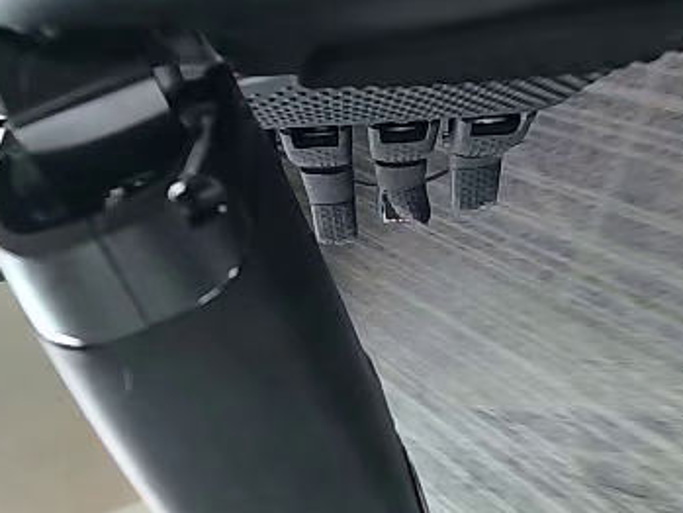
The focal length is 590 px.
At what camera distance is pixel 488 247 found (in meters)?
0.832

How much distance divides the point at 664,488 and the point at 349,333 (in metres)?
0.756

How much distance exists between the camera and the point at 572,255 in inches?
29.27

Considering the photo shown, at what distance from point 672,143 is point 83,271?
2.335 ft

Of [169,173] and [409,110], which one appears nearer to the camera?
[169,173]

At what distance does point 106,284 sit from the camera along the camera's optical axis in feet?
0.195

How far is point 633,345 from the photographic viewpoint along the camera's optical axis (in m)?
0.699

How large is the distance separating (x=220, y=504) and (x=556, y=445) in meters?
0.801

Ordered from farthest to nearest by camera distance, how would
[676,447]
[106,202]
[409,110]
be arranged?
[676,447] > [409,110] > [106,202]

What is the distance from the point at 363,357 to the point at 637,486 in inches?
30.03

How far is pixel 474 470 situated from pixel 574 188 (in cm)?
44.3

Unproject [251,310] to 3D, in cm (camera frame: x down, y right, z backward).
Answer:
(0.6, -1.1, -6.8)

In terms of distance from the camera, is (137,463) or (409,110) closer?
(137,463)

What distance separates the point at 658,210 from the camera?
0.665m

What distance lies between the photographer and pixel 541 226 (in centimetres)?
77.1

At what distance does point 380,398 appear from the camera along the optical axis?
89mm

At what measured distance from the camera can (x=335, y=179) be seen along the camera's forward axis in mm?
152

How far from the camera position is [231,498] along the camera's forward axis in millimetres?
75

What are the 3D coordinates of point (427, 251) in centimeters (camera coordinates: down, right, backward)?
(-0.8, 13.2, -91.5)

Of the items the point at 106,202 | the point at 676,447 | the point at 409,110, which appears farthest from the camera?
the point at 676,447

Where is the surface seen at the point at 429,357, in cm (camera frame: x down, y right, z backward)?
(16.0, 13.8, -93.3)

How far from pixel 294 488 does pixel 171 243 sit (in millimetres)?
39

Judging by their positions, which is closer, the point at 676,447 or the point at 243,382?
the point at 243,382
